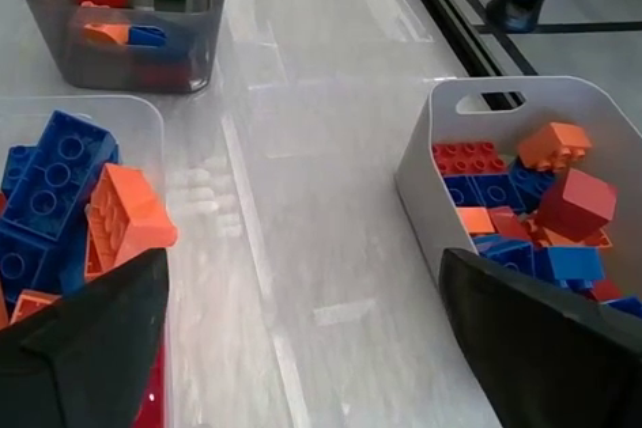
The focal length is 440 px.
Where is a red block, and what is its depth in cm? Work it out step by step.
Position in the image: (577, 205)
Edge pixels: (565, 235), (592, 176)
Size in the image = sqrt((592 - 565)**2 + (235 - 176)**2) = 65 px
True size ~ 4.1 cm
Depth = focal length * true size / size in the image = 440 * 4.1 / 65 = 27.8 cm
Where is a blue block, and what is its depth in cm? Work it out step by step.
Position in the image: (75, 150)
Edge pixels: (32, 231), (88, 122)
Size in the image = sqrt((88 - 32)**2 + (231 - 122)**2) = 123 px
True size ~ 6.5 cm
Depth = focal length * true size / size in the image = 440 * 6.5 / 123 = 23.3 cm
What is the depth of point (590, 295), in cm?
25.8
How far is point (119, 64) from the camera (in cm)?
34.9
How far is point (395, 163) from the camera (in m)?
0.359
